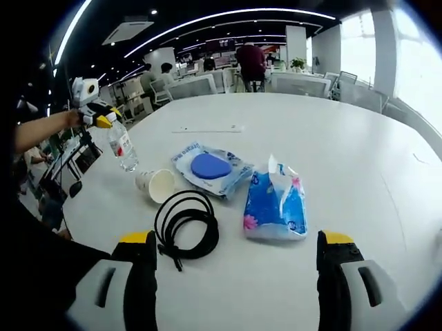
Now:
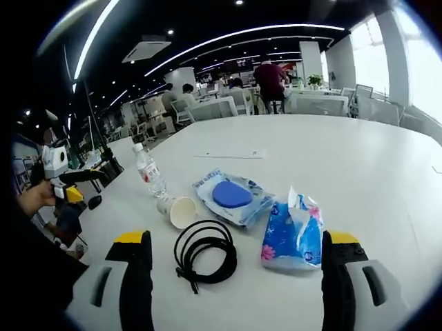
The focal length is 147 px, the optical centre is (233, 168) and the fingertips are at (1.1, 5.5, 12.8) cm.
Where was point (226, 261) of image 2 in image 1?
[208, 232]
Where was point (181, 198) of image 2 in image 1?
[160, 171]
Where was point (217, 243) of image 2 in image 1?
[198, 216]
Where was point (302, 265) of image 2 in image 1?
[286, 234]
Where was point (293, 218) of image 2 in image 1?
[274, 186]
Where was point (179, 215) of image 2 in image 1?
[158, 189]
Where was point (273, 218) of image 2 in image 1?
[253, 188]
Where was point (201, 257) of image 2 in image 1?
[182, 230]
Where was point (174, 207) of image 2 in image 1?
[153, 181]
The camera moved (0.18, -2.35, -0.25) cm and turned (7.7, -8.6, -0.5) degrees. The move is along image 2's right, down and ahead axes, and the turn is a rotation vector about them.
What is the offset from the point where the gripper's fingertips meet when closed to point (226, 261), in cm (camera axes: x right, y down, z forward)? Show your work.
In image 1: (208, 232)
Lens distortion: too large to triangulate
Estimated depth ≈ 22.5 cm
Right of the camera ≈ -1.2 cm
Down from the camera ≈ 16.5 cm
Offset = (right, down, depth) − fingertips = (-1.2, 16.5, 22.5) − (1.1, 5.5, 12.8) = (-2.3, 11.0, 9.7) cm
Between the fingers? no
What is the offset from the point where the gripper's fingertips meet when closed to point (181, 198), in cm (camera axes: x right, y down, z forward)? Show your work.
In image 1: (160, 171)
Lens distortion: small
With the camera's turn undone = (160, 171) rotated by (-7.7, 8.6, 0.5) degrees = (185, 190)
Disparity in y = 190 − 198 = -8 px, too small to triangulate
Estimated depth ≈ 31.0 cm
Right of the camera ≈ -11.5 cm
Down from the camera ≈ 6.6 cm
Offset = (right, down, depth) − fingertips = (-11.5, 6.6, 31.0) − (1.1, 5.5, 12.8) = (-12.6, 1.1, 18.2) cm
Between the fingers? no
